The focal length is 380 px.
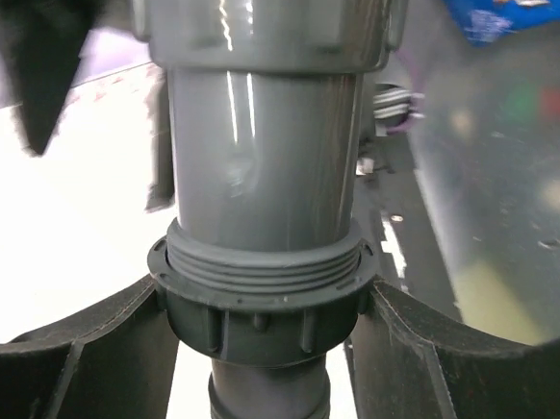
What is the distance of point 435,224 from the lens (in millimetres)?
529

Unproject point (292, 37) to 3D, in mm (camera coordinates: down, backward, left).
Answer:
(-33, -72, -2)

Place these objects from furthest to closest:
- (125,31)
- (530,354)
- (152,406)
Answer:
(125,31) → (152,406) → (530,354)

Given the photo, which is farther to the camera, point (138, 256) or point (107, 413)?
point (138, 256)

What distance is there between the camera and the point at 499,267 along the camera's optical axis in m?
0.491

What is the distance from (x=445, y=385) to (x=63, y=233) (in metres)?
0.739

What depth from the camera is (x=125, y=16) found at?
0.624 ft

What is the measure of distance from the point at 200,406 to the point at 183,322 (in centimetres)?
49.2

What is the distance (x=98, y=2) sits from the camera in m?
0.186

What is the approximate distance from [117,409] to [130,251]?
1.916ft

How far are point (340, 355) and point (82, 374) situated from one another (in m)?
0.479

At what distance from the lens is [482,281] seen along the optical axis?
0.491m

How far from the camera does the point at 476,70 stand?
0.590 m

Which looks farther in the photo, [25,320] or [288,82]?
[25,320]

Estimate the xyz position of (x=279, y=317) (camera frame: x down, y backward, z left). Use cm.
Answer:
(2.6, -9.1, 0.0)

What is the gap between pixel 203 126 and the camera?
3.33 inches

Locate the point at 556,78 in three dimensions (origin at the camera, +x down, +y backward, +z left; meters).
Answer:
(-0.196, -0.557, -0.413)

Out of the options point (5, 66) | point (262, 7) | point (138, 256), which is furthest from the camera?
point (138, 256)

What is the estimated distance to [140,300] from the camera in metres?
0.099

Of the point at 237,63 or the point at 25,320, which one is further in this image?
the point at 25,320

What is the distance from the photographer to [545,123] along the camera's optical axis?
0.539 metres

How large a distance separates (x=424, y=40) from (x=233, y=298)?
0.669m

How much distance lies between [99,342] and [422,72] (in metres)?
0.648
